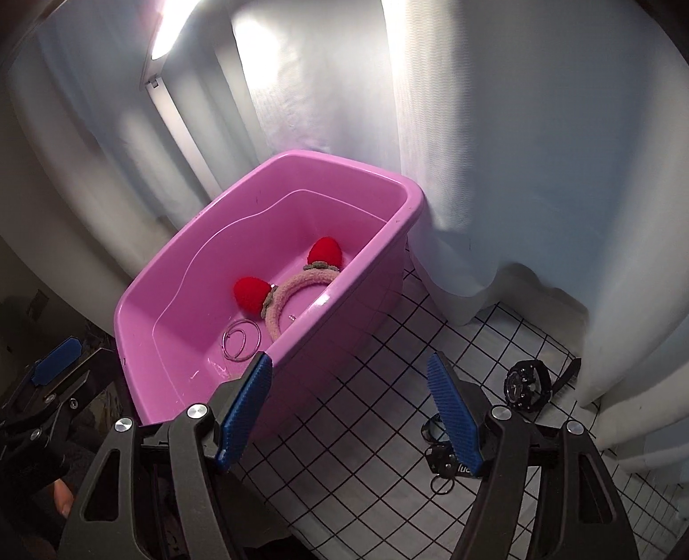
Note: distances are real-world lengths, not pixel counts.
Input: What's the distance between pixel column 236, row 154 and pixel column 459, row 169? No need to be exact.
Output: 0.50 metres.
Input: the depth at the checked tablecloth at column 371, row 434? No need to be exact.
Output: 0.31 metres.
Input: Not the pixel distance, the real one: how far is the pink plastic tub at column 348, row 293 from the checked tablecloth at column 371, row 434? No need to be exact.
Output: 0.21 metres.
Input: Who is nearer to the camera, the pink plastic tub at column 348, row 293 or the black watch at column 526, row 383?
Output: The pink plastic tub.
